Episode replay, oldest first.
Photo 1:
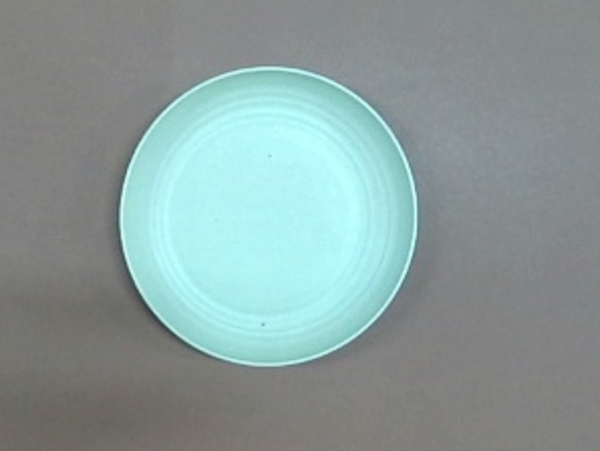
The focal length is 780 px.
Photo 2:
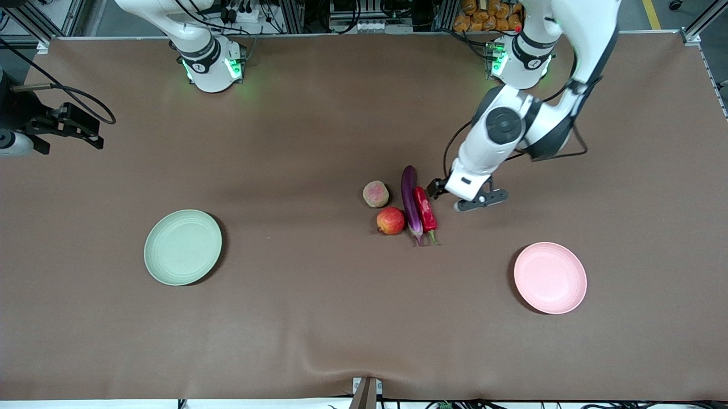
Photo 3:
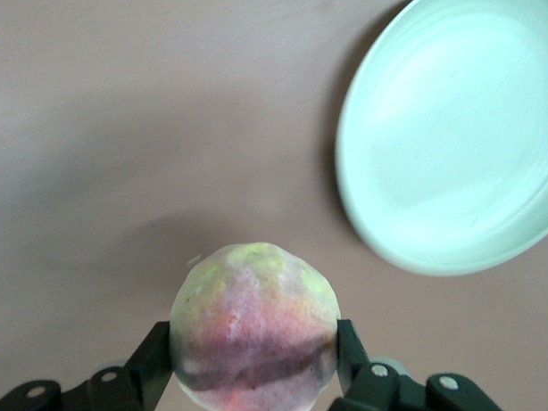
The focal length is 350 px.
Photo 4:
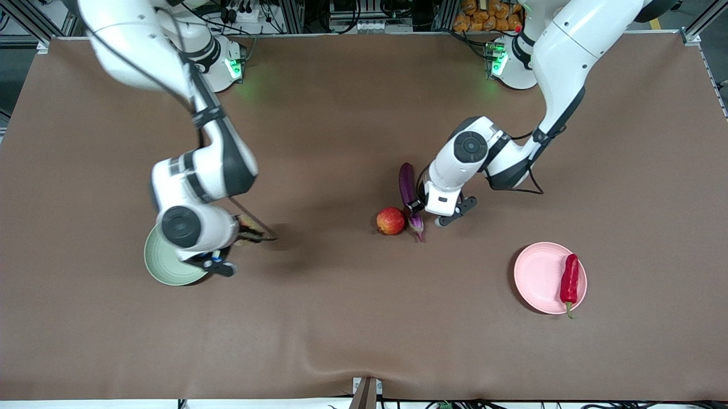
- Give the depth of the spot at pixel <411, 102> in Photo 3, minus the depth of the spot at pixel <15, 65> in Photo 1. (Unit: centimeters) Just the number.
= -34.4
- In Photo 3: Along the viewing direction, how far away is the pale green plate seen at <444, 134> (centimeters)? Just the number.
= 26.8
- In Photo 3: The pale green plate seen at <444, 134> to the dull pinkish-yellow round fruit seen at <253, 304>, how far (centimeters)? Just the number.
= 22.0
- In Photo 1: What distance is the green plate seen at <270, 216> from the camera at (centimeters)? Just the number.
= 61.4
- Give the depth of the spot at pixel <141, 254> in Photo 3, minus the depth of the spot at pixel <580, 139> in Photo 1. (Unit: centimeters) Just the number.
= -36.3
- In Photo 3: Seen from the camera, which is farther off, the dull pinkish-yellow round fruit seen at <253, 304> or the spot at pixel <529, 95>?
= spot at pixel <529, 95>
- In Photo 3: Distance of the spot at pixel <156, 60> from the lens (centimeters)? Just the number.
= 22.5
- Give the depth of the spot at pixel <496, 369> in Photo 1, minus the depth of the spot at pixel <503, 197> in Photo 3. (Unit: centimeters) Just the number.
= 34.1
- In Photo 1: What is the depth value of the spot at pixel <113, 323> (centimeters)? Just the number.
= 61.1
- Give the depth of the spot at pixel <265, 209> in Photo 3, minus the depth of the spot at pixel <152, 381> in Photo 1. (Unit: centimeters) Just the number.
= -34.4
